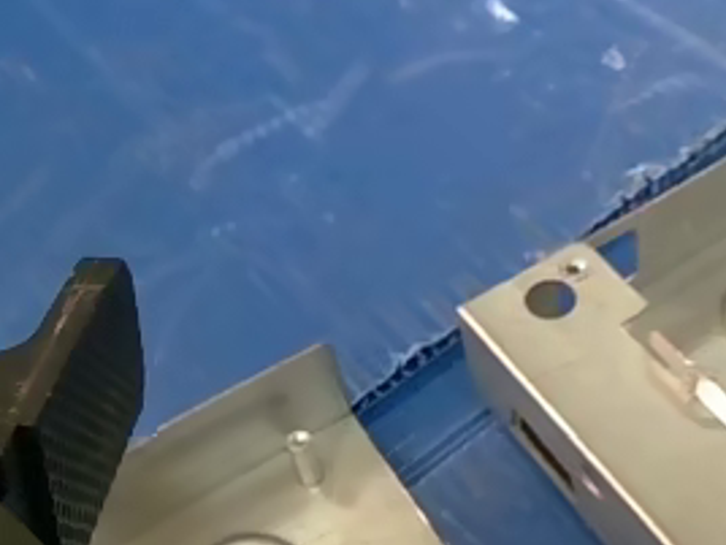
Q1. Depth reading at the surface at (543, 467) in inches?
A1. 7.9 in

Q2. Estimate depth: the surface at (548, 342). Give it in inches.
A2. 7.5 in

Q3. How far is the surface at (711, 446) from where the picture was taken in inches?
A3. 6.7 in

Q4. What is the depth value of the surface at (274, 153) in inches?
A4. 10.9 in

